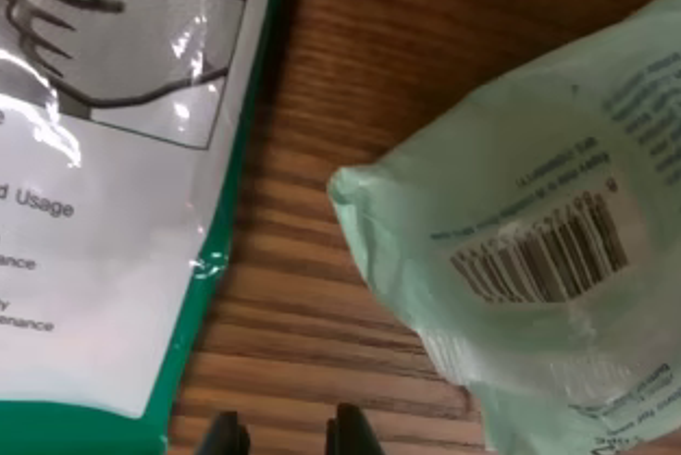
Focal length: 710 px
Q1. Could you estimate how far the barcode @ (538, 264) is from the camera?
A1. 103 millimetres

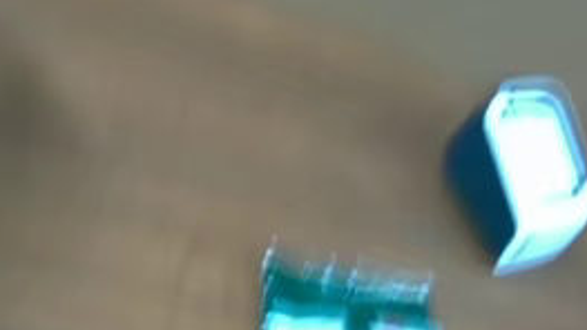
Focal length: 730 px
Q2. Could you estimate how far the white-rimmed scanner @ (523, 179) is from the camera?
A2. 553 millimetres

